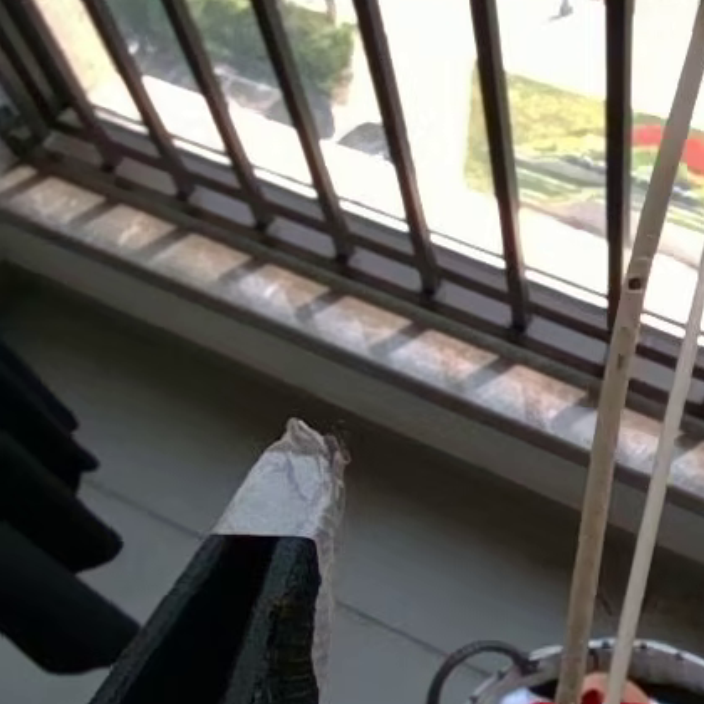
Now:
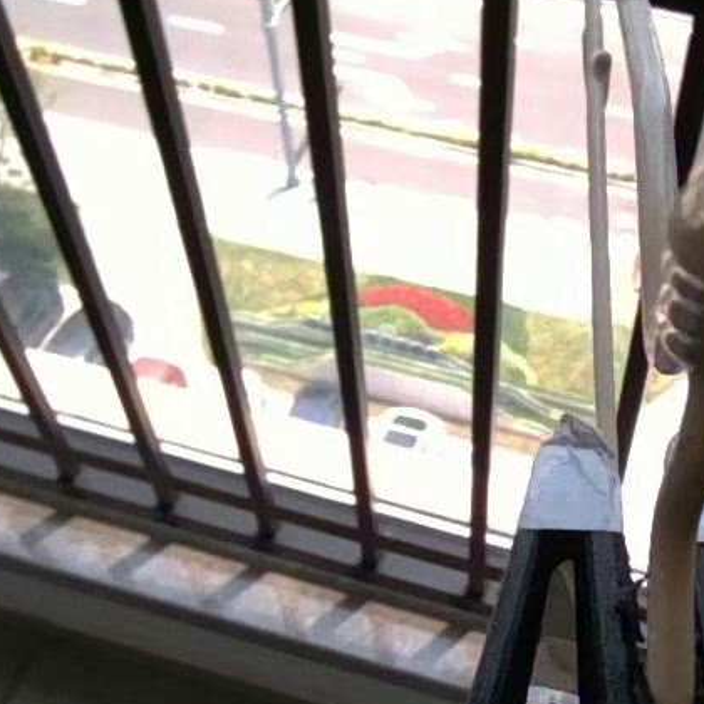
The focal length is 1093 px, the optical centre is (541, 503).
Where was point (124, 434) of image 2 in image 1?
[400, 223]
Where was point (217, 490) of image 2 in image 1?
[477, 282]
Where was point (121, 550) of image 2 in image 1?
[383, 331]
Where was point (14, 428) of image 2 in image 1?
[300, 209]
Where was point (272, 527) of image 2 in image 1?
[524, 320]
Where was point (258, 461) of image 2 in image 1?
[519, 259]
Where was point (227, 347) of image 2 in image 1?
[501, 134]
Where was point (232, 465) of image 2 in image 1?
[494, 259]
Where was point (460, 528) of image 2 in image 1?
out of view
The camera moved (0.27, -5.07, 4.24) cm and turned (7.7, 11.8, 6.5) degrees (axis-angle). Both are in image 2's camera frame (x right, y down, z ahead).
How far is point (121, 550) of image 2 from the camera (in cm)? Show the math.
Same point in image 1: (383, 331)
Lens distortion: small
With the camera's turn undone = (383, 331) rotated by (-7.7, -11.8, -6.5) degrees = (135, 507)
Disparity in y = 507 - 550 = -43 px
Pixels from centre = 507 - 503 = 4 px
Depth = (focal length * move down - pixels from centre * move ahead) / disparity = (1093 * (-5.07) - 4 * 4.24) / (-43) = (-5541.51 - 16.96) / (-43) = -5558.47 / (-43) = 129.3 cm
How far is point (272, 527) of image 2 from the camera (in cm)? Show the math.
Same point in image 1: (524, 320)
Lens distortion: small
With the camera's turn undone = (524, 320) rotated by (-7.7, -11.8, -6.5) degrees = (284, 482)
Disparity in y = 482 - 527 = -45 px
Pixels from centre = 482 - 503 = -21 px
Depth = (focal length * move down - pixels from centre * move ahead) / disparity = (1093 * (-5.07) - (-21) * 4.24) / (-45) = (-5541.51 - (-89.04)) / (-45) = -5452.47 / (-45) = 121.2 cm
